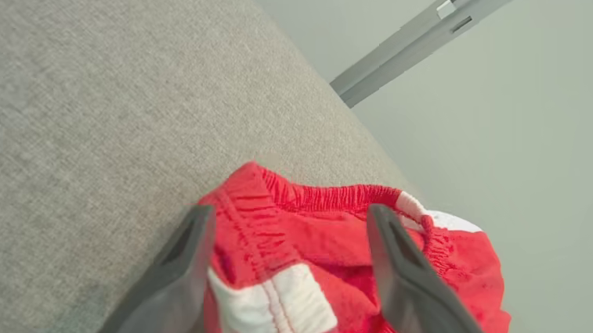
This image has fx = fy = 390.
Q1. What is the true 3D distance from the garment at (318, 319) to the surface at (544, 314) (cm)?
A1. 115.8 centimeters

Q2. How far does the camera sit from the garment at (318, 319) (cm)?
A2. 11.7 centimeters

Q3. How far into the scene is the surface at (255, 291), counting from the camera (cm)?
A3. 11.6 centimeters

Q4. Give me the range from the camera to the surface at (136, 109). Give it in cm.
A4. 17.2 centimeters

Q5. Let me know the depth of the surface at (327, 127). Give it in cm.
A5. 31.7 centimeters

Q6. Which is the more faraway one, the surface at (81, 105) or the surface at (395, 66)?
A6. the surface at (395, 66)

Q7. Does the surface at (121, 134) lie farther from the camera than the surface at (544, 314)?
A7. no

